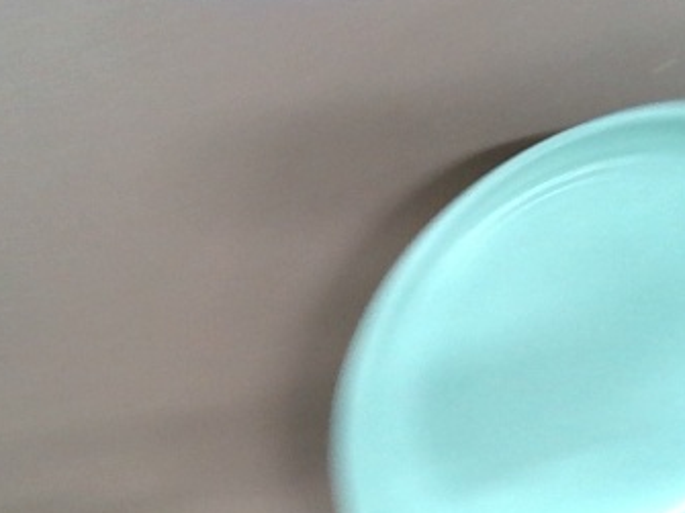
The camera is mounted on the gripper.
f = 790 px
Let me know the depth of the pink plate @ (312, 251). There isn't a pink plate in this view.
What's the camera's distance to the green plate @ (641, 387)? 0.264 metres, roughly.
